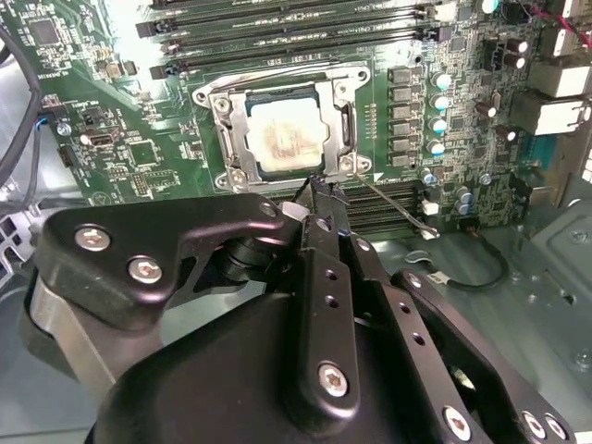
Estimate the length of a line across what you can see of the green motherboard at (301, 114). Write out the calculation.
Physical span: about 27.8 cm
Edges: (46, 114), (507, 114)
Span in pixels = 507 - 46 = 461 px
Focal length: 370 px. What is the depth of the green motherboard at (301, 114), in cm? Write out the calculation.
Distance from the camera = focal length * physical span / span in pixels = 370 * 27.8 / 461 = 22.3 cm
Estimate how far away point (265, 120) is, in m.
0.214
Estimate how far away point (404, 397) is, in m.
0.071
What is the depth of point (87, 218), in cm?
7.3
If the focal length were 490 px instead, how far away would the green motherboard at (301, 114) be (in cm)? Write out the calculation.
Distance from the camera = focal length * physical span / span in pixels = 490 * 27.8 / 461 = 29.5 cm
